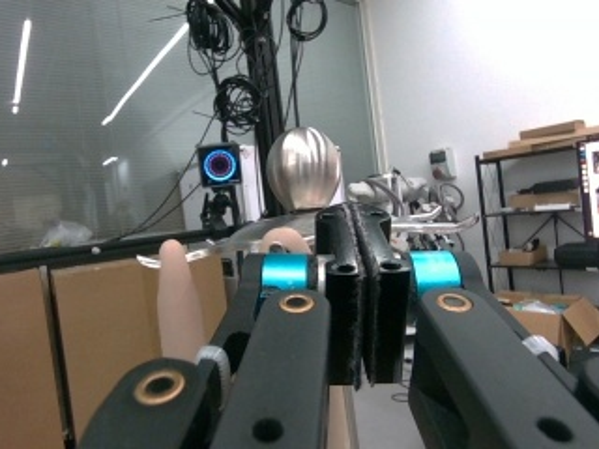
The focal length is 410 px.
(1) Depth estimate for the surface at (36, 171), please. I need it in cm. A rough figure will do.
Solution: 255 centimetres
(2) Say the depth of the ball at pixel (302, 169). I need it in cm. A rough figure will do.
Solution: 17 centimetres
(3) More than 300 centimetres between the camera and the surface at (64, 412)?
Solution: nope
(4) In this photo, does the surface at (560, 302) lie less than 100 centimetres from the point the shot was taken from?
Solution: nope
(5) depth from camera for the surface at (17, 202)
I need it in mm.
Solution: 2497 millimetres
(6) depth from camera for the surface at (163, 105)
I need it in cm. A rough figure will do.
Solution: 296 centimetres
